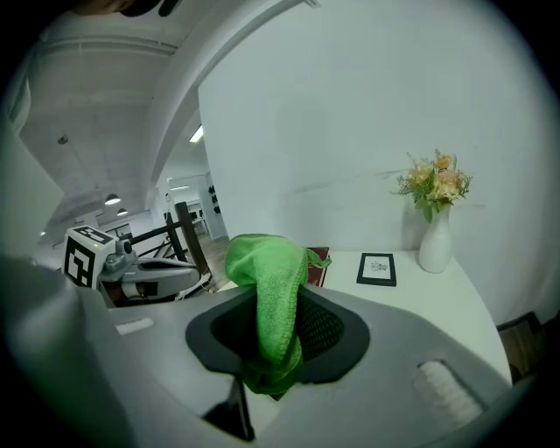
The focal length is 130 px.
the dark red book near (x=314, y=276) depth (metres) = 0.35
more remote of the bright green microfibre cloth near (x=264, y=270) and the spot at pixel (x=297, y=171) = spot at pixel (x=297, y=171)
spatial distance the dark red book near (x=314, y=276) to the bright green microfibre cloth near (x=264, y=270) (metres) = 0.30
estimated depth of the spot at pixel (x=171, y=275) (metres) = 0.13
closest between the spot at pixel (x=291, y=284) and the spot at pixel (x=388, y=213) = spot at pixel (x=291, y=284)
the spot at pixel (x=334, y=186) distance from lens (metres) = 0.46
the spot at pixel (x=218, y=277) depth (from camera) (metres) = 2.09
